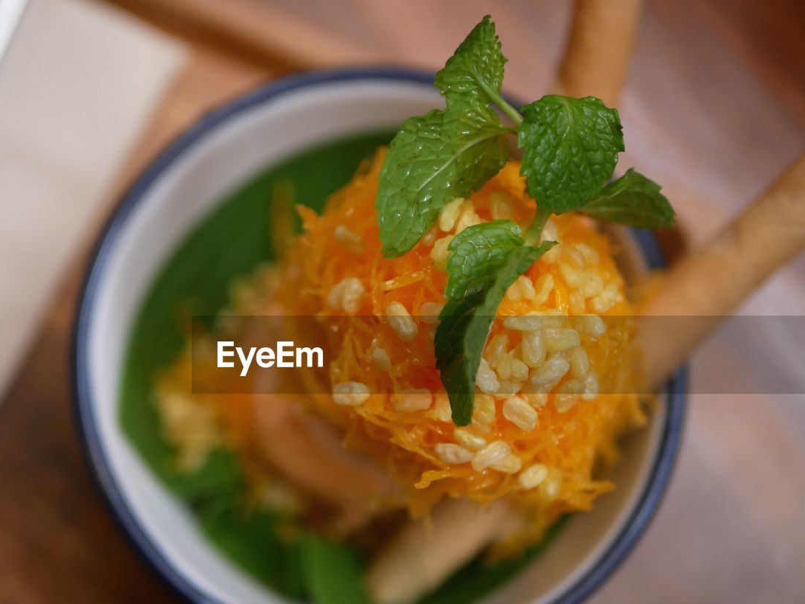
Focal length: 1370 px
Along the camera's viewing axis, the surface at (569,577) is 9.3 inches out.
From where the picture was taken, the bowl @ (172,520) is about 10.5 inches away.
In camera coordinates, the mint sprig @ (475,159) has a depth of 8.0 inches.
